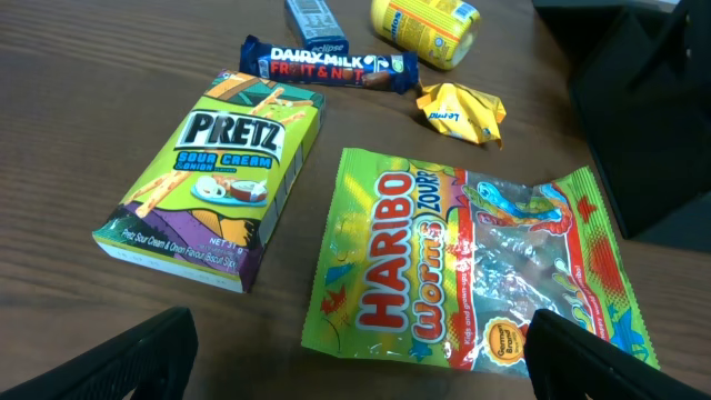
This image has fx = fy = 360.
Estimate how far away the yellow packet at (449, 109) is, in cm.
27.2
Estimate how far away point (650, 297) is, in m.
0.235
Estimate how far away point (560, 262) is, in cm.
21.5
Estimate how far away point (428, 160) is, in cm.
27.7
